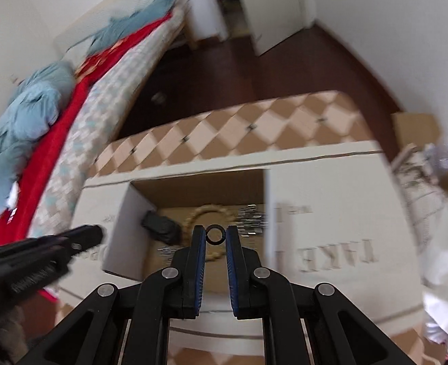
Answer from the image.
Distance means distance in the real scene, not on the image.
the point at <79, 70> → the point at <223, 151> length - 176 centimetres
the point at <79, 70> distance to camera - 126 centimetres
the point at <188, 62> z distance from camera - 165 centimetres
